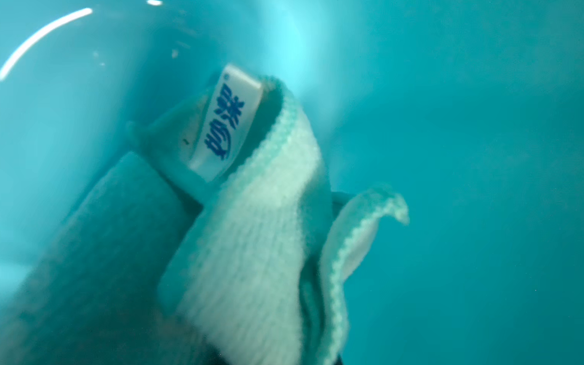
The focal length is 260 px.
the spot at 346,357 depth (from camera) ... 12.8cm
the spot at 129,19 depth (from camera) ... 8.4cm
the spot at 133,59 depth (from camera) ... 9.1cm
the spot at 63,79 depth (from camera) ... 8.2cm
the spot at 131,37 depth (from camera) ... 8.7cm
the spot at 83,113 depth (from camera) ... 9.0cm
